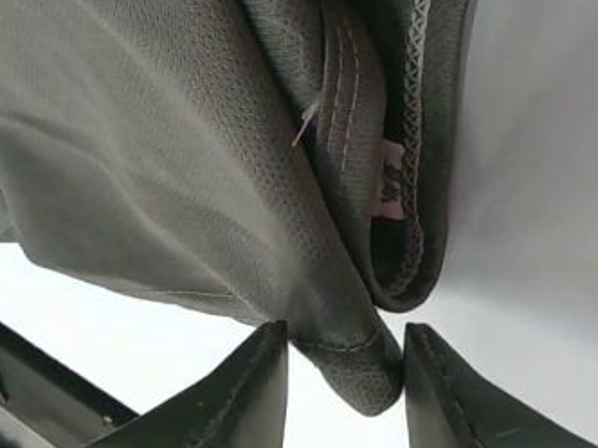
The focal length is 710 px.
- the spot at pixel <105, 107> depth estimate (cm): 16.6
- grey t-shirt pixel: <126, 36>
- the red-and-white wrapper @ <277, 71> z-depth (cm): Not in view
